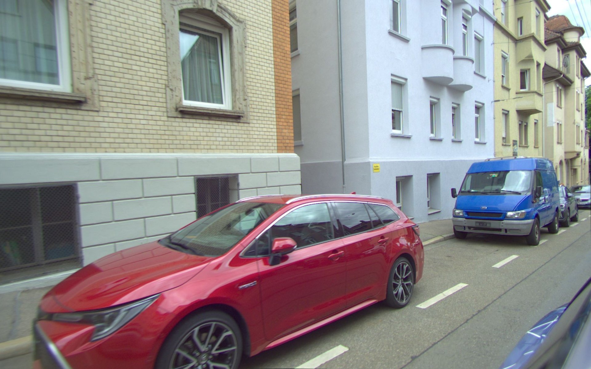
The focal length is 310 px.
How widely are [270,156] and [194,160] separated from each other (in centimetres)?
171

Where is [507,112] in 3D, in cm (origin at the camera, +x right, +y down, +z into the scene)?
(1286, -393, 1821)

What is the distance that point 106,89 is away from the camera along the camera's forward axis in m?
4.76

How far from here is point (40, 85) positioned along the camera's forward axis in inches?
174

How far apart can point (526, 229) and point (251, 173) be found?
6843mm

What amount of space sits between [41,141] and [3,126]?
411 millimetres

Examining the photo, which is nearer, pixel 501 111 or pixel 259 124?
pixel 259 124

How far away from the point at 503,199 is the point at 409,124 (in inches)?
154

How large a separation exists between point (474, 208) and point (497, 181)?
84.9 inches

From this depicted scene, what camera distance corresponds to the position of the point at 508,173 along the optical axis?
30.9ft

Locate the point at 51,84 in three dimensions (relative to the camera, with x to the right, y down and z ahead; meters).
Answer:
(-3.57, -1.39, 4.55)

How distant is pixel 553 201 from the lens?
907 cm

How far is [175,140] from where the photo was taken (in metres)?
5.42

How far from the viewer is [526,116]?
804 inches

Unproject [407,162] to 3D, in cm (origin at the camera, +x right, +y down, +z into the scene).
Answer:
(393, -60, 1036)

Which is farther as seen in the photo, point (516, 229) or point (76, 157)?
point (516, 229)

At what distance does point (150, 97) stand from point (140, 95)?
6.7 inches

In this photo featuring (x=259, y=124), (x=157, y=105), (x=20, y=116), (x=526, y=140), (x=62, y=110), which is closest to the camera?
(x=20, y=116)

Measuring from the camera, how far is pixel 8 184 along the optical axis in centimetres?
395

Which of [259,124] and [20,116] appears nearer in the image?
[20,116]

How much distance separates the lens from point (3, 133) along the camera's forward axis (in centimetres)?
398

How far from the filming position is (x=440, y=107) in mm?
12322

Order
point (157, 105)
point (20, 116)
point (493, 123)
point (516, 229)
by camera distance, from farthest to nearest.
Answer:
1. point (493, 123)
2. point (516, 229)
3. point (157, 105)
4. point (20, 116)
